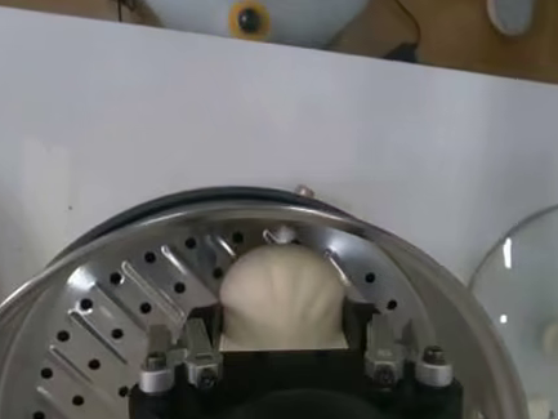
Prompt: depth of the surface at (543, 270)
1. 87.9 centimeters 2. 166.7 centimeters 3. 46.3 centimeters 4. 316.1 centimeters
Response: 3

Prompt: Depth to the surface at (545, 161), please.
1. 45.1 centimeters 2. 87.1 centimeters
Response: 1

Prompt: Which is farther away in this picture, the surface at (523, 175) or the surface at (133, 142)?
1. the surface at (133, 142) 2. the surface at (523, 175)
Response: 2

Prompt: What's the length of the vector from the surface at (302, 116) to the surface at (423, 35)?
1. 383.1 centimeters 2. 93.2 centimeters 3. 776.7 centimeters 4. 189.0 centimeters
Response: 2

